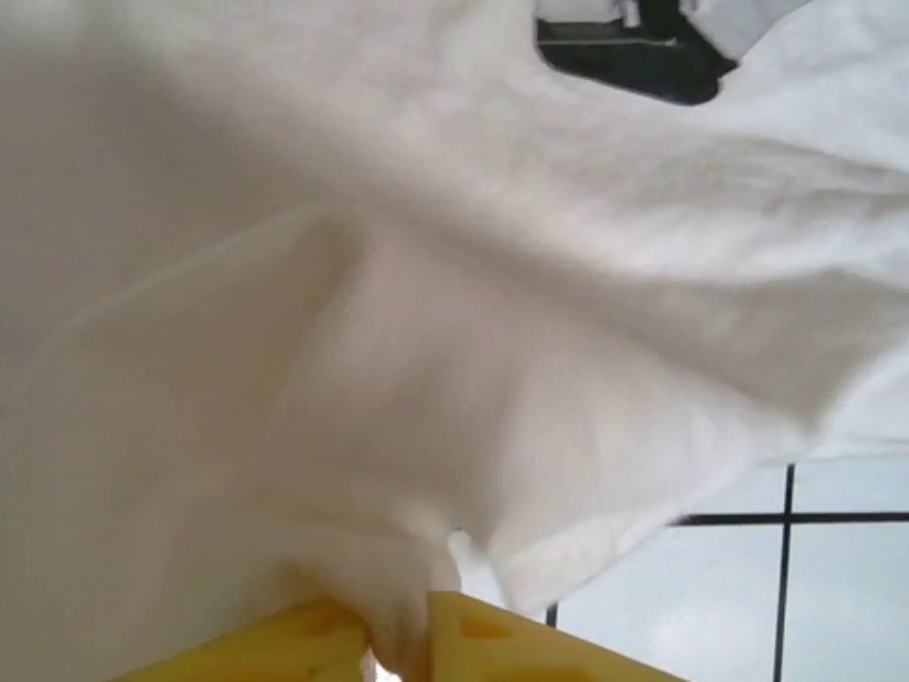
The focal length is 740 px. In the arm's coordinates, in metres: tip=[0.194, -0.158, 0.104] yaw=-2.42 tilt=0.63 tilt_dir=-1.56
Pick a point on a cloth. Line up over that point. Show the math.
Cloth: pixel (355, 287)
Where the gripper would land: (227, 499)
Gap right in the image ≈ 0.028 m
Gap up in the image ≈ 0.051 m
Image right, in the arm's axes = (cos(yaw), sin(yaw)) = (cos(-2.42), sin(-2.42)) = (-0.751, -0.661)
Image up, in the arm's axes = (-sin(yaw), cos(yaw)) = (0.661, -0.751)
Move = gap right × image right + gap up × image up = 0.028 × (-0.751, -0.661) + 0.051 × (0.661, -0.751) = (0.013, -0.057) m
Goal = tip + move = (0.194, -0.158) + (0.013, -0.057) = (0.207, -0.215) m
Length of the move = √(0.013² + (-0.057)²) = 0.058 m
Already lined up (within 0.02 m)? 0.058 ≥ 0.02, so no
